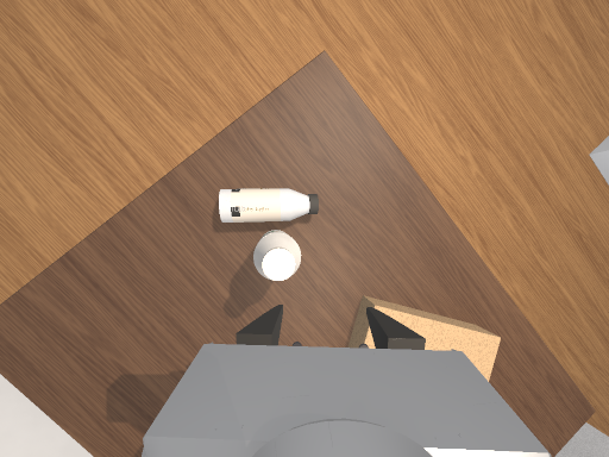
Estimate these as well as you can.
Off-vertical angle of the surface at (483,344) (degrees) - 90 degrees
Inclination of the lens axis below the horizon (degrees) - 82 degrees
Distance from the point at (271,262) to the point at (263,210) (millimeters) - 125mm
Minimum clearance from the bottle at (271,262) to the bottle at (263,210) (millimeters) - 13mm
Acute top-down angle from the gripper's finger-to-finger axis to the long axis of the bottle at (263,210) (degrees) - 2 degrees
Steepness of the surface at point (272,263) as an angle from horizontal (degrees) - 0 degrees
